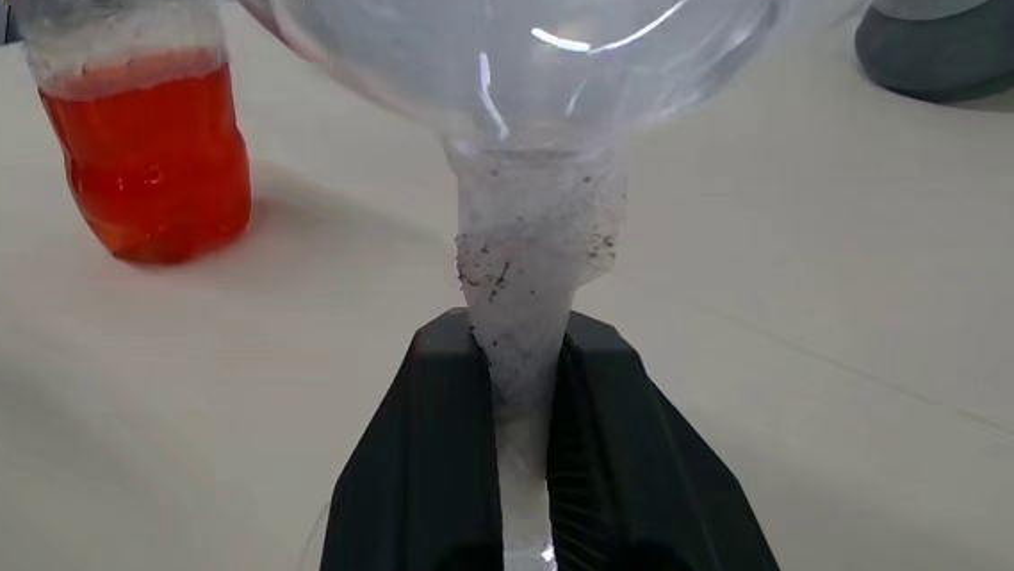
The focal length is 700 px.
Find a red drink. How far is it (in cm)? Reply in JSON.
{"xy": [145, 127], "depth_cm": 24.0}
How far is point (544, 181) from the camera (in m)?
0.07
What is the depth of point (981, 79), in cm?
32.5
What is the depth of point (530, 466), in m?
0.08
